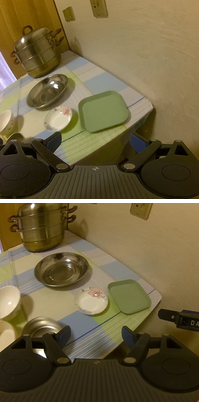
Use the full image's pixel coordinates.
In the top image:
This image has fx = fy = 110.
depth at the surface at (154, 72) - 28 centimetres
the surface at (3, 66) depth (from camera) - 123 centimetres
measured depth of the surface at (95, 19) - 36 centimetres
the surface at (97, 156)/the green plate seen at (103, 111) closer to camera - The surface at (97, 156)
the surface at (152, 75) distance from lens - 29 centimetres
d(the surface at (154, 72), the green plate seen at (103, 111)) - 19 centimetres
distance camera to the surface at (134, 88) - 41 centimetres
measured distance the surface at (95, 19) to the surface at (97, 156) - 48 centimetres
